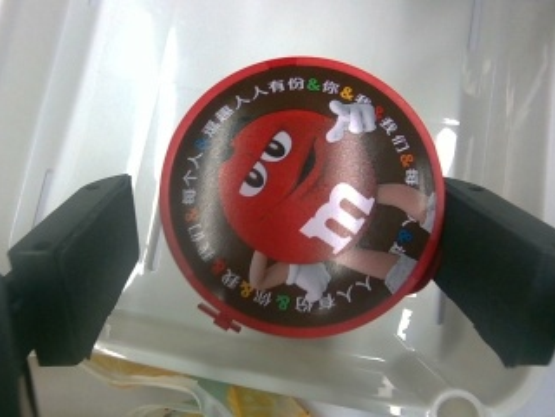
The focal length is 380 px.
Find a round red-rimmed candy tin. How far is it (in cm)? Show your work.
Location: (302, 188)
Edges: (162, 197), (443, 197)
Span in pixels = 443 - 162 = 281 px
Physical span ≈ 6.1 cm
Depth = focal length * physical span / span in pixels = 380 * 6.1 / 281 = 8.2 cm
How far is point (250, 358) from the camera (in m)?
0.14
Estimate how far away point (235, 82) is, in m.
0.09
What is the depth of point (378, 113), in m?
0.09
